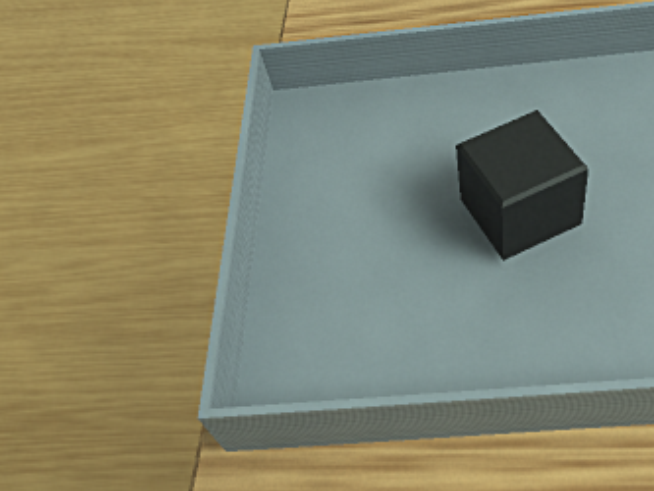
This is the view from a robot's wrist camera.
Out of the cube at (521, 183) and the point at (14, 419), which is closer in? Answer in JSON. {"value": "cube at (521, 183)"}
camera to the point at (533, 28) distance pls
(in m) Answer in JSON. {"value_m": 0.240}
Work out how far the cube at (521, 183) is from the point at (582, 448). (in m) Answer in JSON. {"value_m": 0.067}
So how far away from us is the point at (582, 448) in this picture (m)? Answer in JSON. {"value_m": 0.175}
Find the distance between the point at (73, 42) and the camera. (in m) Answer in JSON. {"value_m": 1.696}
depth from camera for the point at (273, 325)
(in m) Answer in JSON. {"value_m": 0.210}
I need to know: is the point at (397, 230) over 0.1 meters from the camera? Answer in JSON. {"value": true}
I want to know how far the point at (73, 42) is from the point at (533, 28). (in m) Answer in JSON. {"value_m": 1.617}
